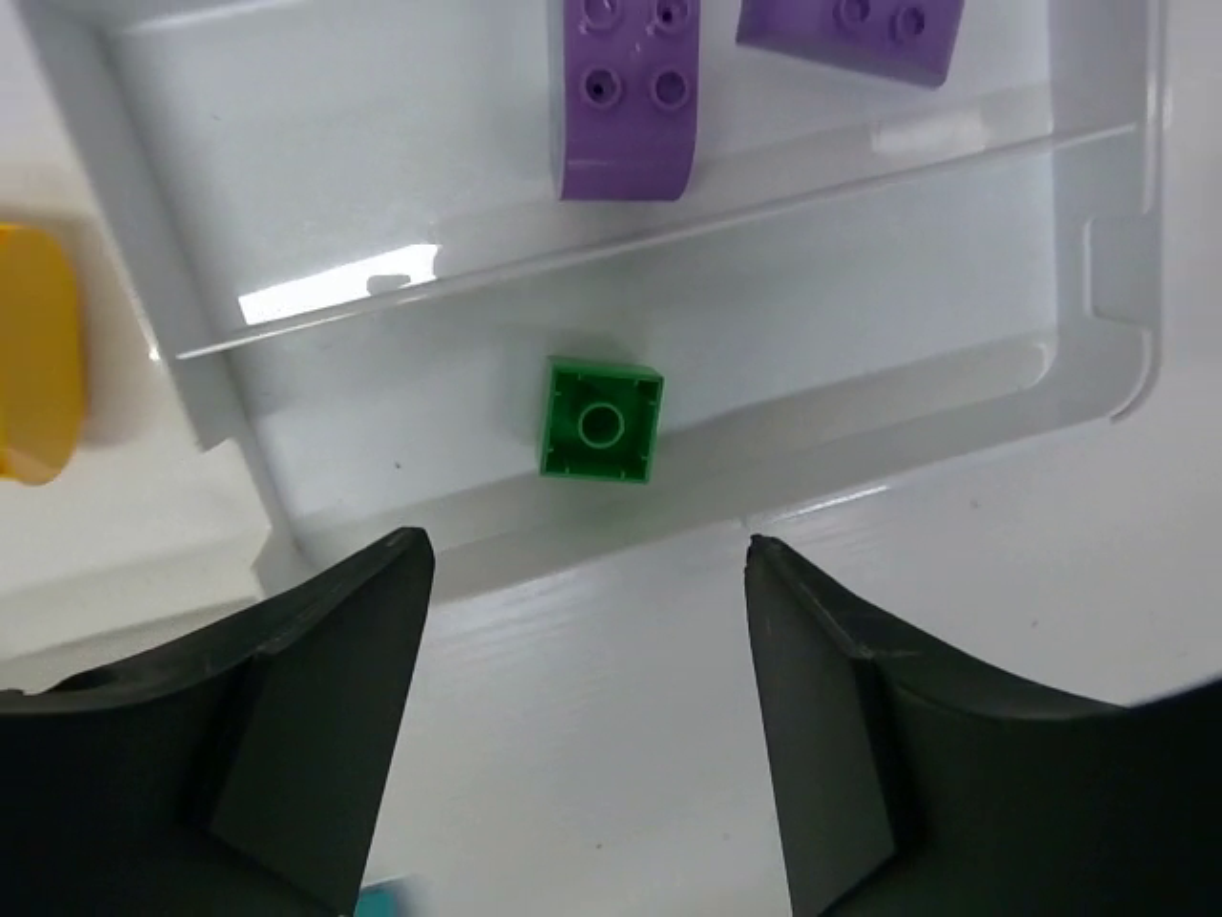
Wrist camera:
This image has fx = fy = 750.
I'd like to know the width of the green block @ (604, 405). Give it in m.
0.032 m
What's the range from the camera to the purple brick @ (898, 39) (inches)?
7.7 in
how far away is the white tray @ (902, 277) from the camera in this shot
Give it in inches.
9.3 in
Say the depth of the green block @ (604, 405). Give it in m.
0.212 m
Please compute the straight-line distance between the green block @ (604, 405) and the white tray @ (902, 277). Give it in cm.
10.7 cm
